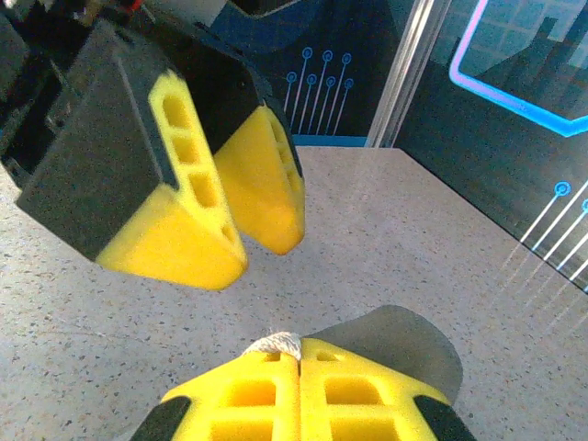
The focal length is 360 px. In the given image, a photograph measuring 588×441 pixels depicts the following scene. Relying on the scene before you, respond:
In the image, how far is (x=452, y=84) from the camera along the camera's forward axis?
576 millimetres

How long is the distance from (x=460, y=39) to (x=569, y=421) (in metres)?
0.527

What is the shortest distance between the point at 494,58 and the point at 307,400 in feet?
1.948

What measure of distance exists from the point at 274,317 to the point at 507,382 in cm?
19.7

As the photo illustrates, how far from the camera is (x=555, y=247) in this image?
45.4 centimetres

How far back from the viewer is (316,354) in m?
0.081

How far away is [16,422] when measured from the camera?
19.5cm

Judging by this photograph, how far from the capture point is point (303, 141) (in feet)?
2.097

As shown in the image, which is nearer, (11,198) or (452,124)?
(11,198)

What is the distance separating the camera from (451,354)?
152 millimetres

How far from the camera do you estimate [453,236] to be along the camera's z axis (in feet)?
1.506

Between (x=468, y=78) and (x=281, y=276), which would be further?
(x=468, y=78)

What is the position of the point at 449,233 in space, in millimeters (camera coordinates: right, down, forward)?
(199, 12, 462)

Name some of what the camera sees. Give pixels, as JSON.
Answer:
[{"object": "thin white lace", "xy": [277, 344]}]

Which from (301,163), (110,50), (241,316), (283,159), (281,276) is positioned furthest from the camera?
(301,163)

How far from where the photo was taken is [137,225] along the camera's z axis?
93mm

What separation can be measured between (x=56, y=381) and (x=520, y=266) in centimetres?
47.7

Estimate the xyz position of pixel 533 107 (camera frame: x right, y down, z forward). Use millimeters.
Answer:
(313, -154, 468)
